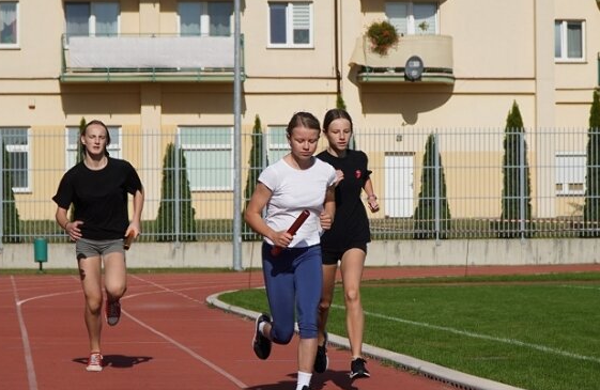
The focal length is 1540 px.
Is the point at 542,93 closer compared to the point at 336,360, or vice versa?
the point at 336,360

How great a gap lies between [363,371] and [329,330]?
563 centimetres

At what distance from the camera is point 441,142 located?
114 feet

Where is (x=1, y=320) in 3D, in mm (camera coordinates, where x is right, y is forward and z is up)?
(-3906, 20046, -1638)

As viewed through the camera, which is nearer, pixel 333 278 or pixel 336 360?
pixel 333 278

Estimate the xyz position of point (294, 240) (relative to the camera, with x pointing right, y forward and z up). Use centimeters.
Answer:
(-4, 1090, -33)

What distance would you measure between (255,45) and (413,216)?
47.4ft

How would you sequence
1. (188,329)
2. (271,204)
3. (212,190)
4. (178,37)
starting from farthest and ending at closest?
1. (178,37)
2. (212,190)
3. (188,329)
4. (271,204)

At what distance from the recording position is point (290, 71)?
47.5m

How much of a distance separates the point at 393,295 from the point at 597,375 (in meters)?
11.6

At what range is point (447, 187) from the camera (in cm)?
3389

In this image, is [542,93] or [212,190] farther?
[542,93]

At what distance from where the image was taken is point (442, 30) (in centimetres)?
4835

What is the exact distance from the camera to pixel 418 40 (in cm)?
4696

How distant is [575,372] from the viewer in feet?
41.2

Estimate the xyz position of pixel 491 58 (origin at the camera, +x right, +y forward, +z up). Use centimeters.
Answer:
(604, 4857, 432)

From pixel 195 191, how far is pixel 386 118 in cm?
1567

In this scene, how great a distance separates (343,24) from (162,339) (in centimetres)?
3122

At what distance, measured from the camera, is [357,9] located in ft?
157

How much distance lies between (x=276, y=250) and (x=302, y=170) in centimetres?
62

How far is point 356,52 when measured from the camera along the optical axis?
47027 millimetres

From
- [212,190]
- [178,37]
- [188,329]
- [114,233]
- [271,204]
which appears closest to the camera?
[271,204]

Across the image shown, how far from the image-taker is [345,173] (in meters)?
12.1
